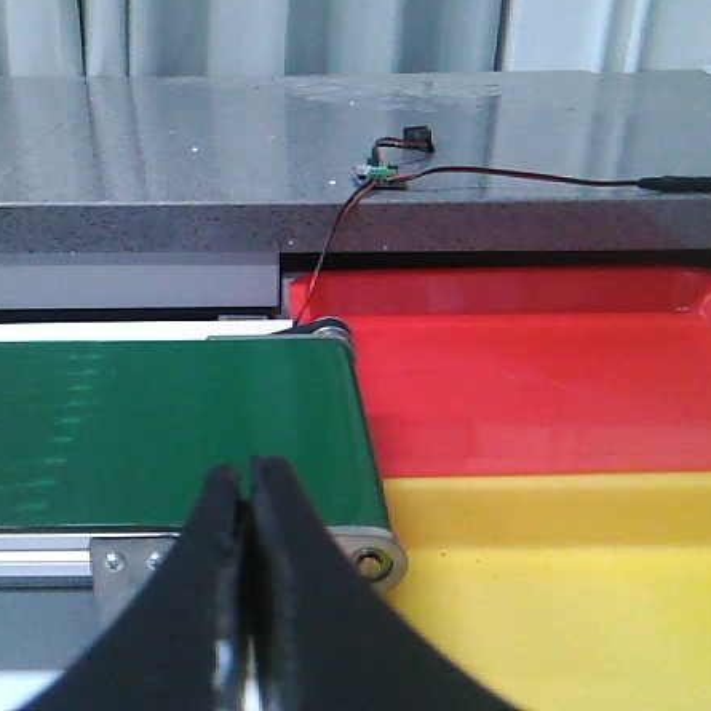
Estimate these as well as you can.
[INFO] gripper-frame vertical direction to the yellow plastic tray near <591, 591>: down
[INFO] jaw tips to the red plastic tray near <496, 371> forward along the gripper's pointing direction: 38 centimeters
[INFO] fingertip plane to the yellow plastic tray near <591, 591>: 18 centimeters
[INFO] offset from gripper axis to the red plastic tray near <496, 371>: right 16 centimeters / down 15 centimeters
